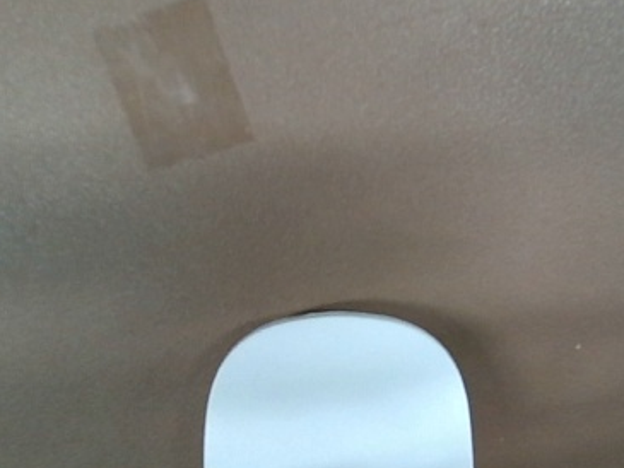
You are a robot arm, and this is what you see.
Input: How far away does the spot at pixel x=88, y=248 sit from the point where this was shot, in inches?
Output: 6
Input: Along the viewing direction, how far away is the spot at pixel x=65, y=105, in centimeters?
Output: 15
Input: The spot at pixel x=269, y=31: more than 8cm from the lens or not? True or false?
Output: true
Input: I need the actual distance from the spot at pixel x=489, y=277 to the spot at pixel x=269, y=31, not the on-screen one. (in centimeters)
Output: 7
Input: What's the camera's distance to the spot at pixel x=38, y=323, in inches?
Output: 6
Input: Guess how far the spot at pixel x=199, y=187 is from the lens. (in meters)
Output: 0.15
